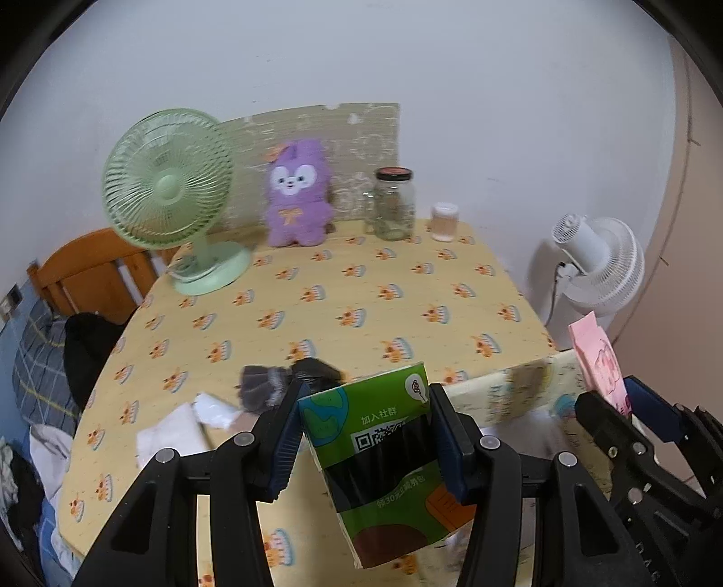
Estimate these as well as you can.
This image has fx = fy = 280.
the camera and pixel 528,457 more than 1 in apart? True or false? true
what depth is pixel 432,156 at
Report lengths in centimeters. The camera is 53.1 cm from pixel 432,156.
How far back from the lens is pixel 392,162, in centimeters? 54.0 cm.
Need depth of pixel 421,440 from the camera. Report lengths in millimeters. Depth: 96 mm.
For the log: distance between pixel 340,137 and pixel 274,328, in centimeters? Somewhere around 41.8 cm.
